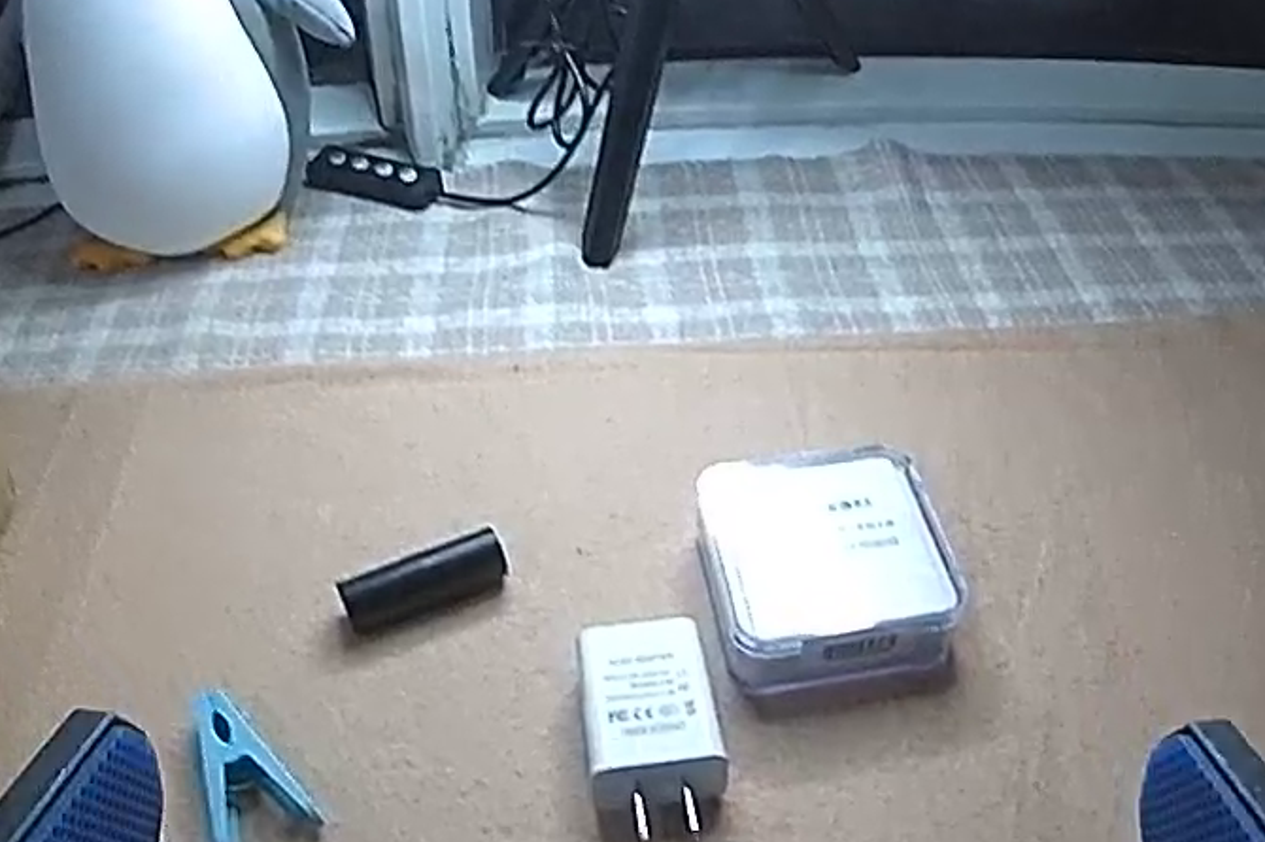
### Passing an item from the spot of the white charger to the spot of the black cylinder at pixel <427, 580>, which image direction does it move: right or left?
left

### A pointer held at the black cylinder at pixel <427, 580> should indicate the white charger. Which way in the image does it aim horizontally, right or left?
right

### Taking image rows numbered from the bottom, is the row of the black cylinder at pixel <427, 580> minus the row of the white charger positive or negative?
positive

